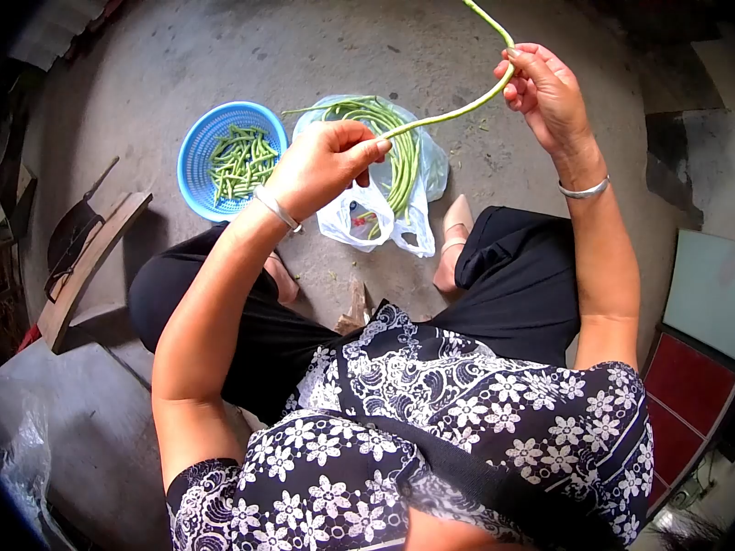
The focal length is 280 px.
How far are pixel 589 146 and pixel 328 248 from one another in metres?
0.59

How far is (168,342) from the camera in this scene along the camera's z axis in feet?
0.64

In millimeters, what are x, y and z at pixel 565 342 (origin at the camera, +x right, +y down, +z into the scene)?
(277, 96, 318)

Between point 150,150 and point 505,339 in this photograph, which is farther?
point 150,150

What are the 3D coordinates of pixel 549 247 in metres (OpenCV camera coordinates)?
(0.245, -0.037, 0.322)

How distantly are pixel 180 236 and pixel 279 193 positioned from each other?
64.1 cm

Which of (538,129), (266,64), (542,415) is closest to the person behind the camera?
(542,415)

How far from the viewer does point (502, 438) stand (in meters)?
0.16

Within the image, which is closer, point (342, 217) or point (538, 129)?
point (538, 129)

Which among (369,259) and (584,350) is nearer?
(584,350)

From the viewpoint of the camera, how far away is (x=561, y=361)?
0.33m

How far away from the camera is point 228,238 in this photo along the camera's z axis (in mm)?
191

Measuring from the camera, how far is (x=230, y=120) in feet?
1.79

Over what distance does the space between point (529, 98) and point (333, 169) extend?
0.21 m

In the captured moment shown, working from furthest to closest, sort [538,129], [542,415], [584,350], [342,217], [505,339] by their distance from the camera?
[342,217] > [505,339] > [584,350] > [538,129] > [542,415]

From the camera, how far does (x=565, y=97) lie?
157mm

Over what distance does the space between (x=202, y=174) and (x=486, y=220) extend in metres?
0.67

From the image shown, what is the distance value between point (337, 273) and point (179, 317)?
513 mm

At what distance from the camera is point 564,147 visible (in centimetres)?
19.2

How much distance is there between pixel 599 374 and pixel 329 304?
61.8 cm

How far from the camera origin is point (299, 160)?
0.19m

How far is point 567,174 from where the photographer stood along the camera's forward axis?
20.8cm

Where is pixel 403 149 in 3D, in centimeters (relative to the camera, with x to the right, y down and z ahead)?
(7.8, -28.3, 58.4)
